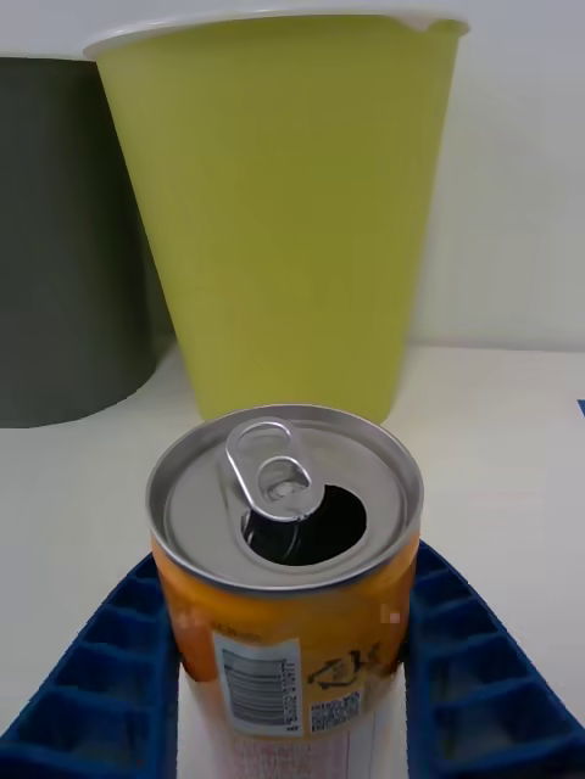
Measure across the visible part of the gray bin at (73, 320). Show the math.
Physical size ≈ 23.1 cm
Opposite edges: (77, 61), (77, 418)
Apparent size = 418 - 61 = 357 px
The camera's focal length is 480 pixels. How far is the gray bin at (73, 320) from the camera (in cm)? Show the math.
Depth = focal length · physical size / apparent size = 480 · 23.1 / 357 = 31.1 cm
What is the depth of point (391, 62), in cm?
20.1
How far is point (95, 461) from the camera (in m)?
0.316
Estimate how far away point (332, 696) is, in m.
0.093
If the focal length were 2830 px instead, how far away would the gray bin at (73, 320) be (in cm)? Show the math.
Depth = focal length · physical size / apparent size = 2830 · 23.1 / 357 = 183.1 cm
